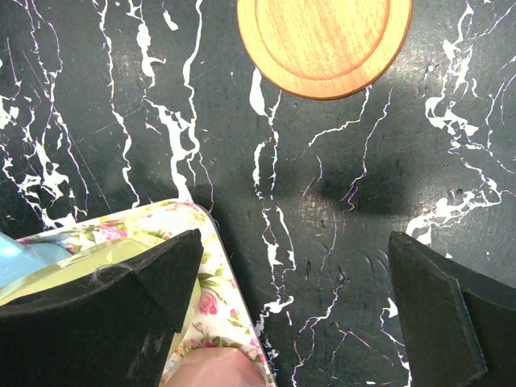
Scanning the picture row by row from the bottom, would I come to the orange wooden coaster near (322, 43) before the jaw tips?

No.

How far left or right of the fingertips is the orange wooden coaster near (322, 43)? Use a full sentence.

Seen from the wrist camera, the orange wooden coaster near (322, 43) is offset from the fingertips by 16 mm right.

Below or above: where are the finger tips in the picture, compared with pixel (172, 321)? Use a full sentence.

The finger tips appear above pixel (172, 321) in the picture.

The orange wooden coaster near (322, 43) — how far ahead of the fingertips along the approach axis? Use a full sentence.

Counting only the direction the gripper points, the orange wooden coaster near (322, 43) is ahead of the jaw tips by 96 mm.

